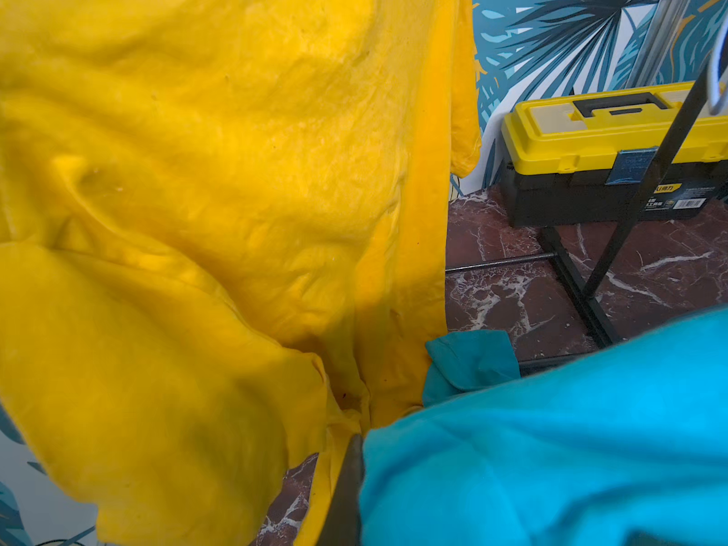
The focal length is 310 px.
Query: Is the surface at <258, 362> at less than 100 millimetres from the camera? True or false?
Result: False
Query: I need the depth offset of the surface at <549, 92> relative to the surface at <426, 30>, please. Use mm. Leave out the unit.
Result: 353
Query: The surface at <129, 316> is less than 60 millimetres from camera, true? True or false?
Result: False
Query: How far is the surface at <131, 523> from me, looking through this camera (mm)? Leave out the unit.
Result: 142
Query: Estimate the camera's range to the surface at <244, 82>. Use mm. Leave out the unit.
Result: 135
